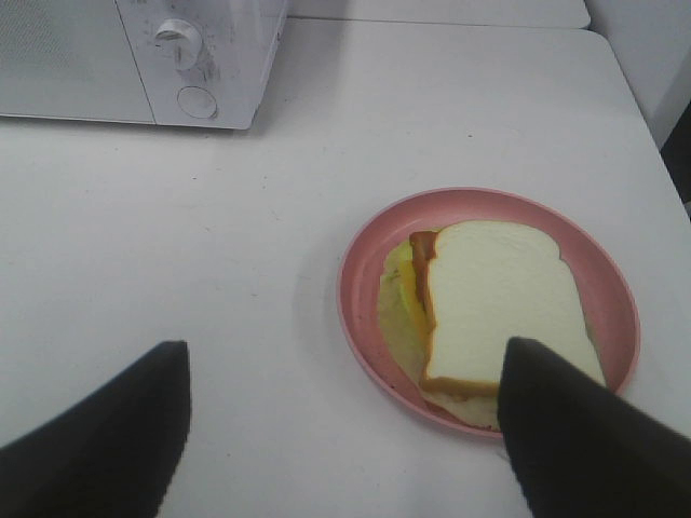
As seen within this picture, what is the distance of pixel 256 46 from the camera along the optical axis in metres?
0.517

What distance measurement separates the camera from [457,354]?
1.110ft

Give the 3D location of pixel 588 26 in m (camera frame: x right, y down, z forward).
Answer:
(0.318, -0.278, 0.711)

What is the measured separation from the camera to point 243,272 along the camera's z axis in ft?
1.430

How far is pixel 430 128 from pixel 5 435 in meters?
0.438

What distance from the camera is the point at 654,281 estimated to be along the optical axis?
0.432 m

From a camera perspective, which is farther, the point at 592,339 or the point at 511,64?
the point at 511,64

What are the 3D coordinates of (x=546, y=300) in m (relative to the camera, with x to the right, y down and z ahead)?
(0.135, 0.041, 0.363)

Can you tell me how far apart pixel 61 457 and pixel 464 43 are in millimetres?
665

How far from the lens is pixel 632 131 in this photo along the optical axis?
21.75 inches

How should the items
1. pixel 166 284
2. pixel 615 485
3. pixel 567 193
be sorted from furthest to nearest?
pixel 567 193, pixel 166 284, pixel 615 485

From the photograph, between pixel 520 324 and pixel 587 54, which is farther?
pixel 587 54

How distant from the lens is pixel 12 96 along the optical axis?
51.6cm

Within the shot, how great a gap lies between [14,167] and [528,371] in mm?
545

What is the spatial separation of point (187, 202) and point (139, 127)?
12.2 centimetres

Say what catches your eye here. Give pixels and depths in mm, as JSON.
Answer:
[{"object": "sandwich", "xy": [491, 303], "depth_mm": 359}, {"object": "round pink plate", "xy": [362, 285], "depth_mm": 417}]

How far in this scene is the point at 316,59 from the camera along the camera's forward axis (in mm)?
632

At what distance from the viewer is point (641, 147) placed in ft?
1.761
